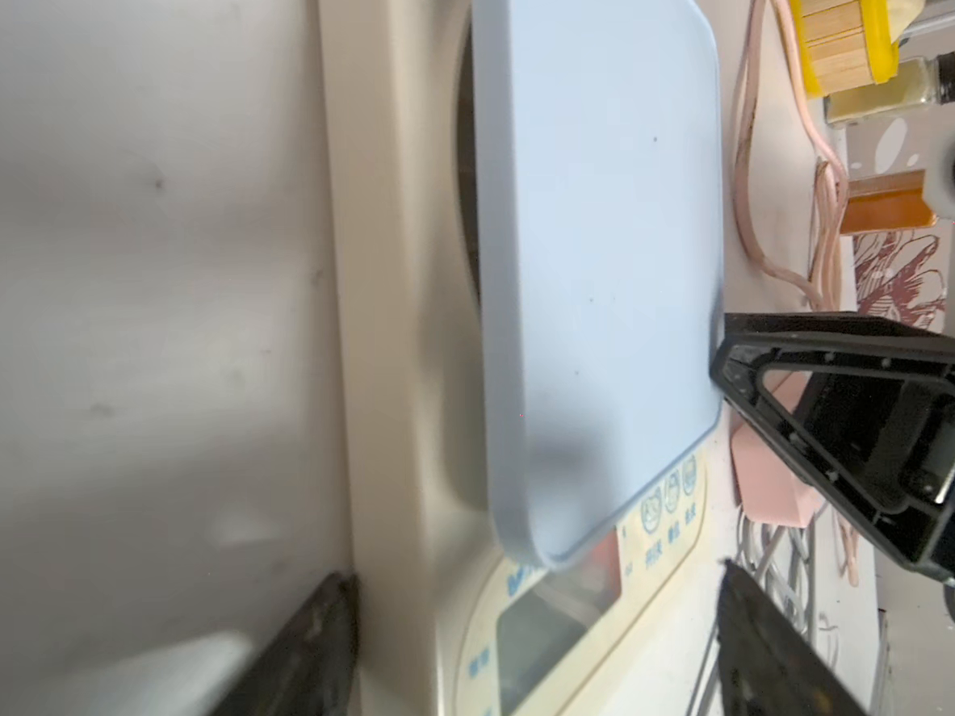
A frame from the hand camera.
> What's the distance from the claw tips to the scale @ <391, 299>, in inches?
2.1
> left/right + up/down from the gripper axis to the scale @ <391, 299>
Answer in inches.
0.8 left / 1.9 up
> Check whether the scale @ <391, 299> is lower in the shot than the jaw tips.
no
